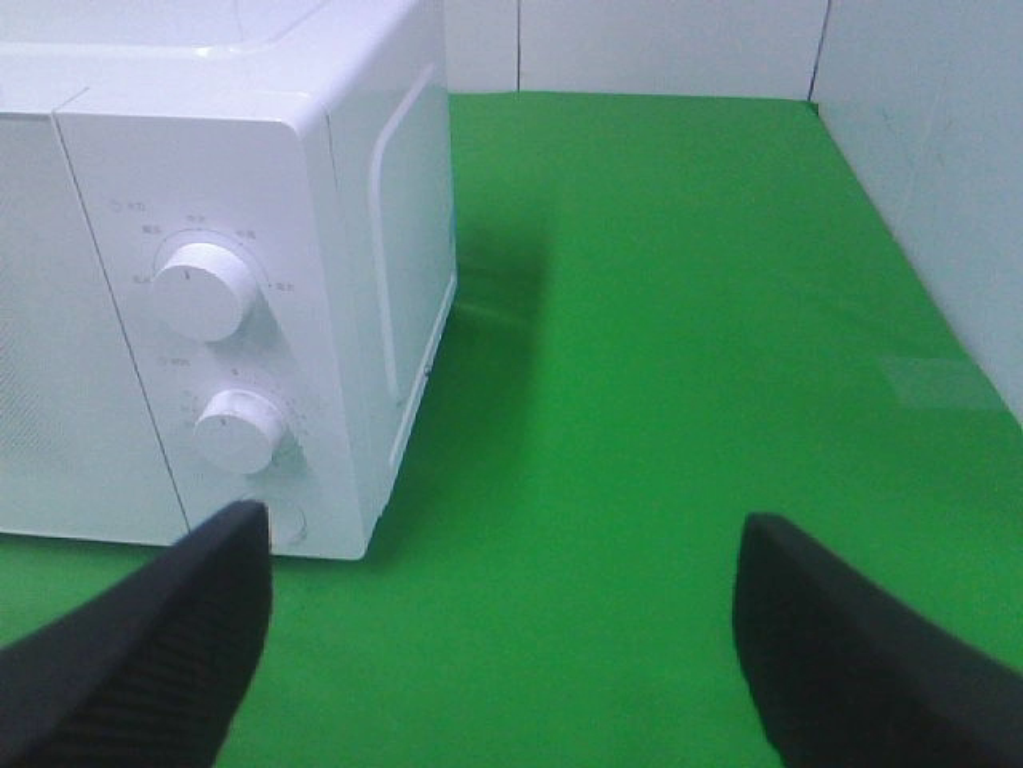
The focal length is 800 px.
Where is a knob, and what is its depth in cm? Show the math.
Pixel: (203, 288)
Endpoints: (174, 329), (234, 254)
Apparent size = sqrt((234 - 174)**2 + (329 - 254)**2) = 96 px
Actual size ~ 3.9 cm
Depth = focal length * actual size / apparent size = 800 * 3.9 / 96 = 32.5 cm
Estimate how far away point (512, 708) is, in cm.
36.5
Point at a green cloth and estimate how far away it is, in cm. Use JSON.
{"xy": [694, 340], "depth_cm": 59.5}
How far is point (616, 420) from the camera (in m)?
0.524
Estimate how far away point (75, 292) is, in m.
0.337
